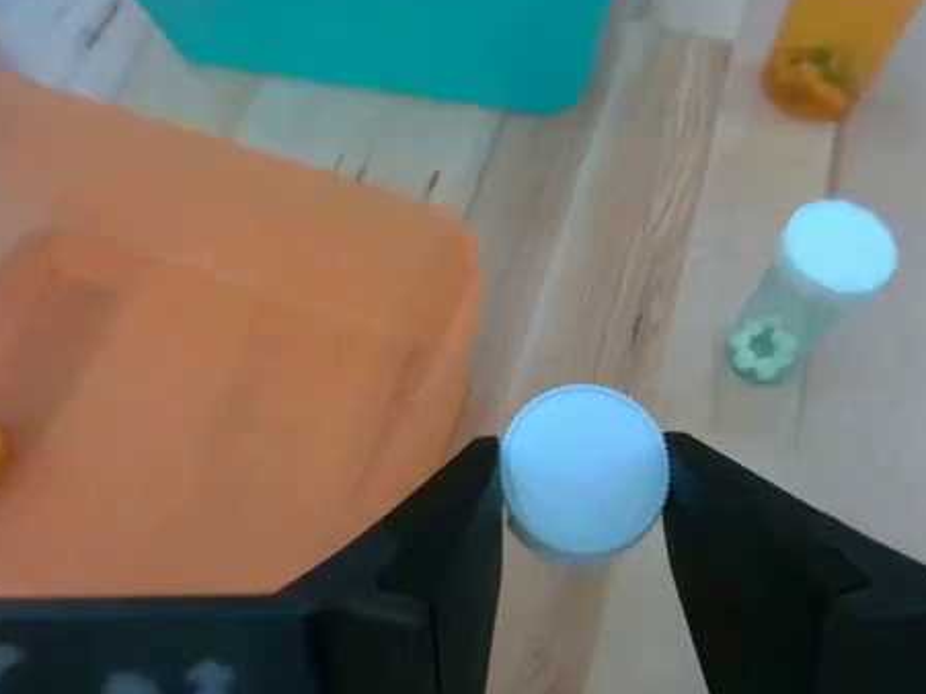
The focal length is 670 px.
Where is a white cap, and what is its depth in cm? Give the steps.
Location: (586, 469)
Edges: (584, 384), (584, 559)
Size in the image = 559 − 384 = 175 px
Physical size ≈ 2.6 cm
Distance = focal length × physical size / size in the image = 670 × 2.6 / 175 = 10.0 cm
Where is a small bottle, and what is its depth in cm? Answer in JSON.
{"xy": [836, 253], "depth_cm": 15.7}
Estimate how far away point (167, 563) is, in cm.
18.5
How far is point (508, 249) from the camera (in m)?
0.230
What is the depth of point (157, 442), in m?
0.200
